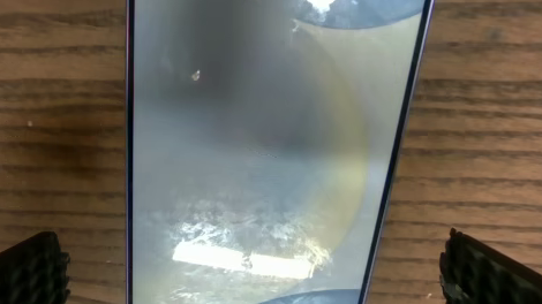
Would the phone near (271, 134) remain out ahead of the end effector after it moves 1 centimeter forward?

Yes

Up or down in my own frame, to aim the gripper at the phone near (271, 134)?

Up

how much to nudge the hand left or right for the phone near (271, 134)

0.9 centimeters to the right

